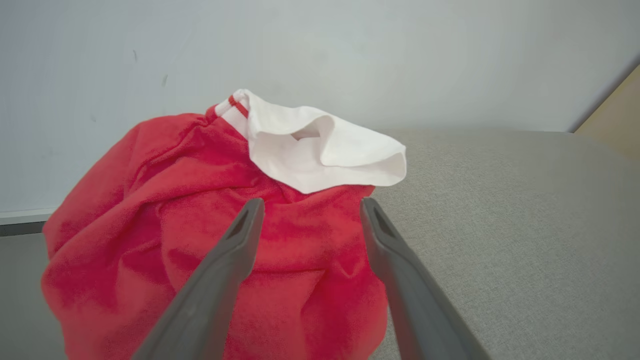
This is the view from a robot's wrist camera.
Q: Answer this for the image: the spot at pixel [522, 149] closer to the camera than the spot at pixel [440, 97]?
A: Yes
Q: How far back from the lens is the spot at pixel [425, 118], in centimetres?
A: 53.5
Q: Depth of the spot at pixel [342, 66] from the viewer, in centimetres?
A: 41.4
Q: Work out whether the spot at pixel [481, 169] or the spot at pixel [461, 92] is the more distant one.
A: spot at pixel [461, 92]
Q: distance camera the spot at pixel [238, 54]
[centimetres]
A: 36.7
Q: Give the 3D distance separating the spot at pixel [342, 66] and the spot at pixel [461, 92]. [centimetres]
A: 27.3
